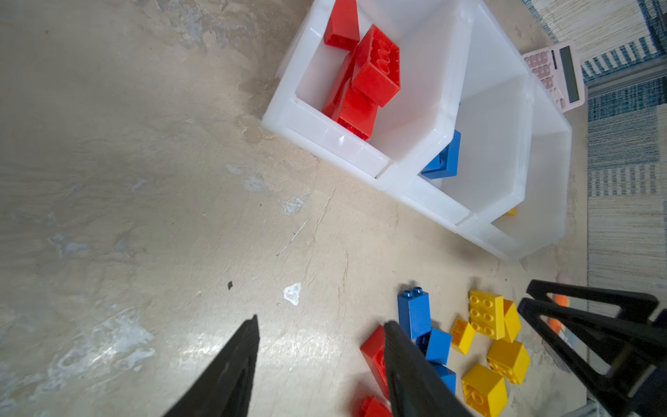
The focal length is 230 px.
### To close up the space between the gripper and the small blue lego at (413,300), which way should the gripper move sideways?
right

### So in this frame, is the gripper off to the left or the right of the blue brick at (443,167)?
left

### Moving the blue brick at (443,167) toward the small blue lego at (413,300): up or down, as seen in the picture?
down

